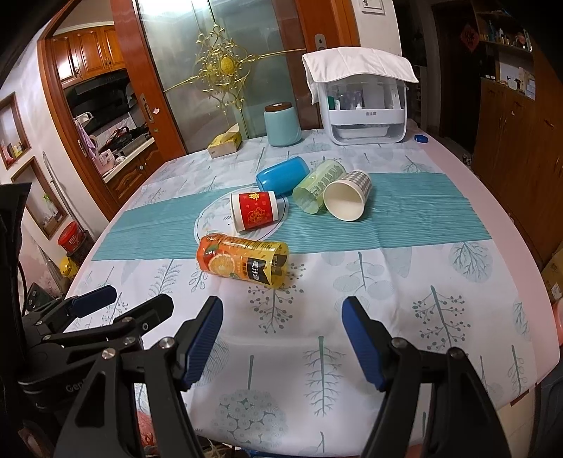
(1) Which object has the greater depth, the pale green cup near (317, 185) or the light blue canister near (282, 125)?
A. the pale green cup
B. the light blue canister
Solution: B
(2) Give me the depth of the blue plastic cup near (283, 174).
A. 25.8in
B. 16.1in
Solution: B
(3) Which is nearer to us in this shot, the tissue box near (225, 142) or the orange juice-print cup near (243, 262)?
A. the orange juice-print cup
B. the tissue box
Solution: A
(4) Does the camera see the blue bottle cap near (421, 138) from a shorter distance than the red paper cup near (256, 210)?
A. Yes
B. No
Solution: B
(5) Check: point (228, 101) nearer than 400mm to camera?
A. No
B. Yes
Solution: A
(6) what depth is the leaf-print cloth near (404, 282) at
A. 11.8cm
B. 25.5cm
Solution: B
